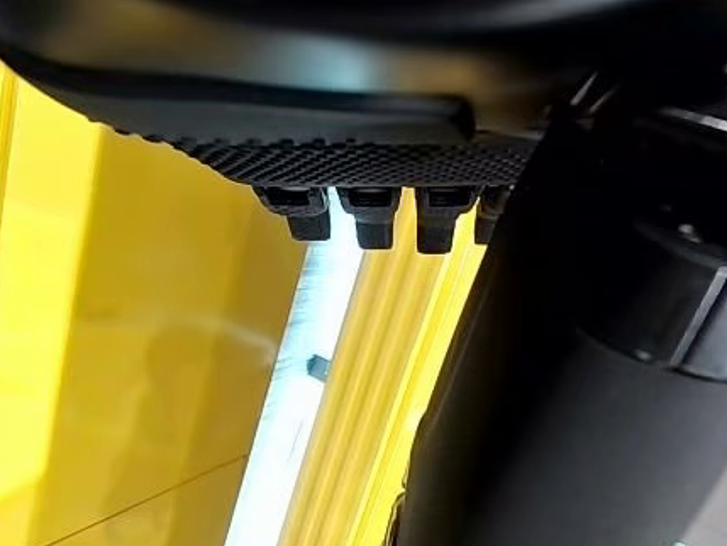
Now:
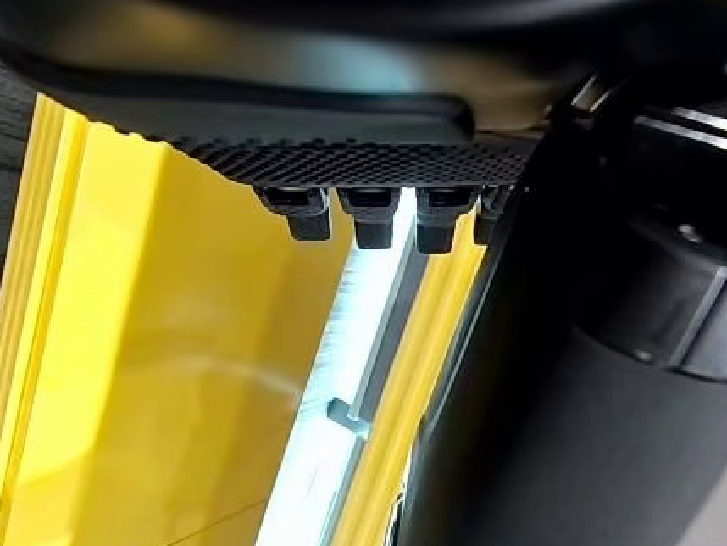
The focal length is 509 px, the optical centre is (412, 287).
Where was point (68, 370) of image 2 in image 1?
[23, 320]
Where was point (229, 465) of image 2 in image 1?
[205, 420]
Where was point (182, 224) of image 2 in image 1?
[139, 166]
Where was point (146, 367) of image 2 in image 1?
[109, 318]
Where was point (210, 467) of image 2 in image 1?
[185, 422]
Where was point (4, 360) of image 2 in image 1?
out of view
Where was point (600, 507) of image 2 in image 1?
on the gripper
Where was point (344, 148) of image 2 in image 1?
on the gripper
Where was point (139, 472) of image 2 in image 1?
[109, 427]
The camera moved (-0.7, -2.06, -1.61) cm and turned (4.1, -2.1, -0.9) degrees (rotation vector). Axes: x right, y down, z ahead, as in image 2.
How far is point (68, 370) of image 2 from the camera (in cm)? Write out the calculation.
Match in image 1: (23, 320)
Lens distortion: small
Without the rotation = (23, 320) rotated by (-4.1, 2.1, 0.9) degrees = (49, 350)
Disparity in y = 350 - 370 = -20 px
Pixels from centre = 350 - 287 = 63 px
Depth = (focal length * move down - pixels from centre * move ahead) / disparity = (509 * (-2.06) - 63 * (-1.61)) / (-20) = (-1048.54 - (-101.43)) / (-20) = -947.11 / (-20) = 47.4 cm
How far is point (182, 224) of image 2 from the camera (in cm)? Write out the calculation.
Match in image 1: (139, 166)
Lens distortion: small
Without the rotation = (139, 166) rotated by (-4.1, 2.1, 0.9) degrees = (168, 202)
Disparity in y = 202 - 224 = -22 px
Pixels from centre = 202 - 287 = -85 px
Depth = (focal length * move down - pixels from centre * move ahead) / disparity = (509 * (-2.06) - (-85) * (-1.61)) / (-22) = (-1048.54 - 136.85) / (-22) = -1185.39 / (-22) = 53.9 cm
